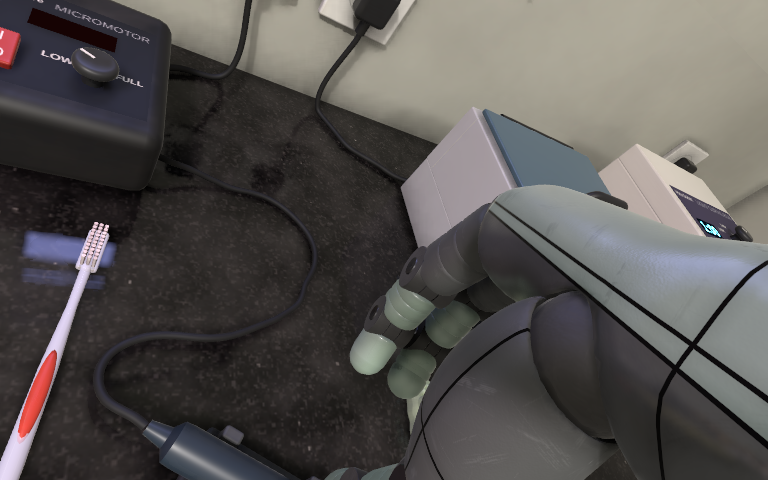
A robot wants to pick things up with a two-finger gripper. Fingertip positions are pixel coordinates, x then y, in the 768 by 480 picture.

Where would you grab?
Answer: [[12, 396], [60, 400]]

